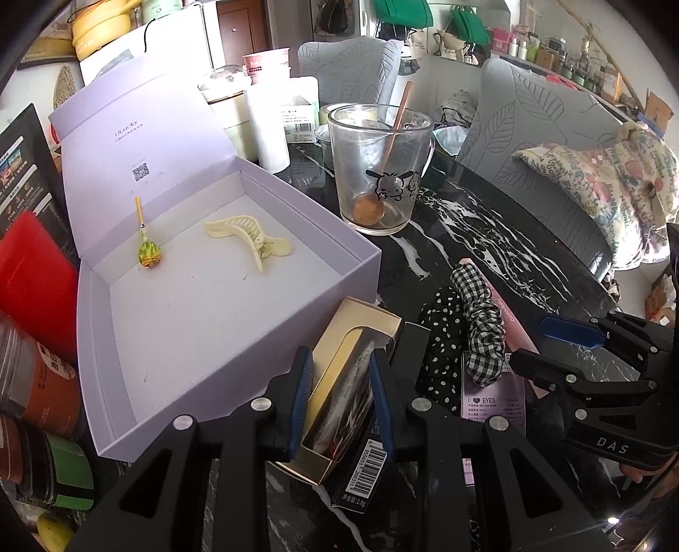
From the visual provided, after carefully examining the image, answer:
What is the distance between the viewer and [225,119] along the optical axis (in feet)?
0.89

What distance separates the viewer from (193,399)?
0.11 m

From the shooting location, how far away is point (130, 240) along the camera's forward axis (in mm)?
217

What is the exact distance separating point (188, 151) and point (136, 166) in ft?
0.22

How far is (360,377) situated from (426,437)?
0.206 feet

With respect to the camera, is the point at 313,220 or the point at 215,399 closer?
the point at 215,399

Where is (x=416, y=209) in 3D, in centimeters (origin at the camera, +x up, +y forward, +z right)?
(8.6, 26.9, 8.6)

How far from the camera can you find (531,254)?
225 mm

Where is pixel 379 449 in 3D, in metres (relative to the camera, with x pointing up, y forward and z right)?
(-0.084, 0.115, 0.021)

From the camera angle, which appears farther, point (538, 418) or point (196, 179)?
point (196, 179)

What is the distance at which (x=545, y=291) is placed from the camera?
196 mm

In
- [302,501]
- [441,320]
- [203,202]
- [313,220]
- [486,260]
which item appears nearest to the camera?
[302,501]

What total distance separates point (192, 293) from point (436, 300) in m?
0.20

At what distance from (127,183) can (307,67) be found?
0.72 m

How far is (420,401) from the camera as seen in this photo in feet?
0.25

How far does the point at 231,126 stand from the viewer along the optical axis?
28.3 centimetres

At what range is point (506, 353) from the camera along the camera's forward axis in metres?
0.15

